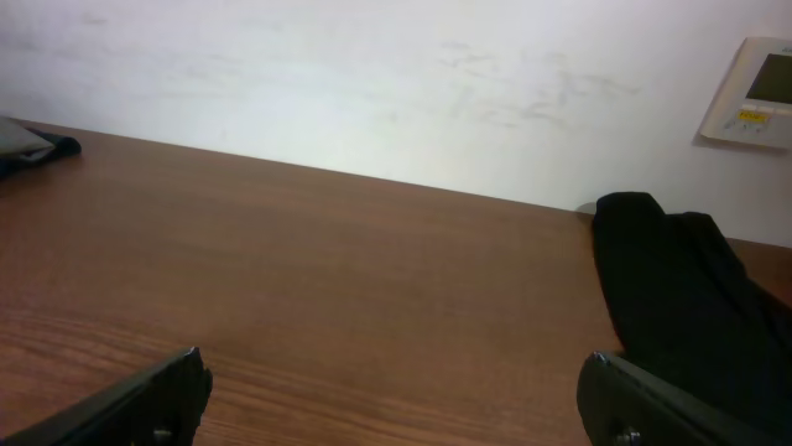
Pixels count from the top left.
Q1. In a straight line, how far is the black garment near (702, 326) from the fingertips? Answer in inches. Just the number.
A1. 16.6

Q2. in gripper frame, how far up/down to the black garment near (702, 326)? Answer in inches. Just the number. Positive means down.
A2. 7.1

